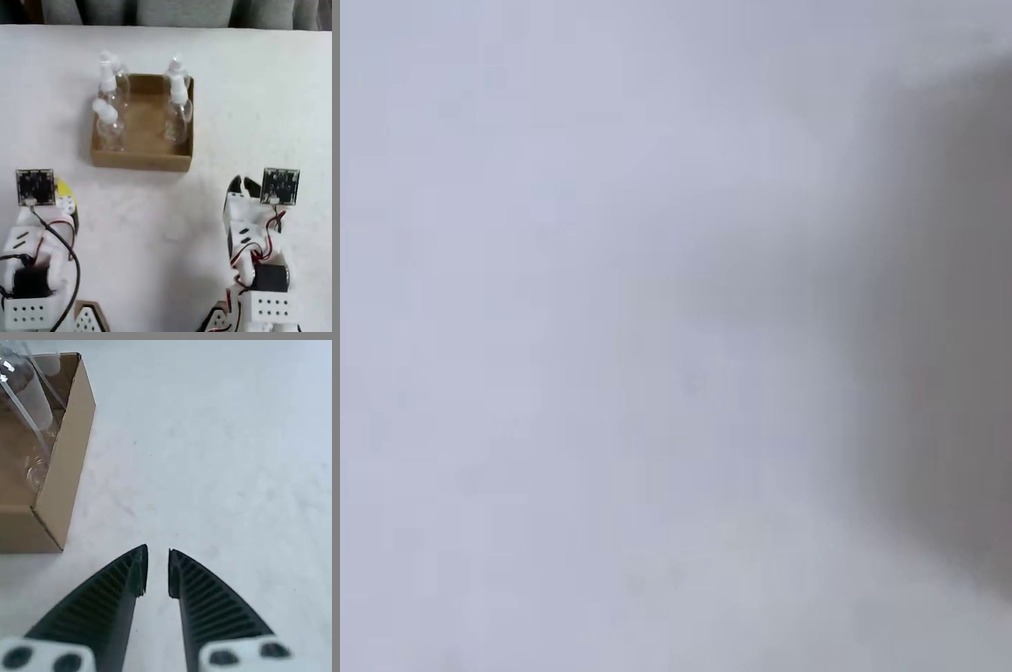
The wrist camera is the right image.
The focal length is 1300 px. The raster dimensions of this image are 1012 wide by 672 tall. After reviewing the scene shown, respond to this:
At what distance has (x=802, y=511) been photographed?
0.880ft

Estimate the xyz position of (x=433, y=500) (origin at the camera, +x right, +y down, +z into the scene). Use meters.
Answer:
(-0.051, 0.035, 0.287)

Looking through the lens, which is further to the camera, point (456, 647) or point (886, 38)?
point (886, 38)

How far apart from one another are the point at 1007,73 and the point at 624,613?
187 millimetres

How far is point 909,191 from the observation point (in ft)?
1.08

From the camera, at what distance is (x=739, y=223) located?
329mm

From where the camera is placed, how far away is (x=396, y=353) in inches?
12.21

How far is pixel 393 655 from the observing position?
26.1cm

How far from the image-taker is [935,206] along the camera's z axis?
0.33 m

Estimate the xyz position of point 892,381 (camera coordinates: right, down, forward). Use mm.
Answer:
(49, 10, 292)

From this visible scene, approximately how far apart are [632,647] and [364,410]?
0.09 metres

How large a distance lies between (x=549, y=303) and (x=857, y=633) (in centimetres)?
11.5

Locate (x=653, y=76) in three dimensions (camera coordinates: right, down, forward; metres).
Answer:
(-0.006, -0.070, 0.367)

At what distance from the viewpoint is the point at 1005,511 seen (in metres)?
0.26

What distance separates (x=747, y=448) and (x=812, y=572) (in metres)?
0.04

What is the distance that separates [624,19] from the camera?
1.258 ft

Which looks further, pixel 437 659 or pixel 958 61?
pixel 958 61

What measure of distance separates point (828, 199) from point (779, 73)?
5.0 centimetres

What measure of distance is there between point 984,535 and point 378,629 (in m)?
0.12

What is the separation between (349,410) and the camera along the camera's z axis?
0.992ft
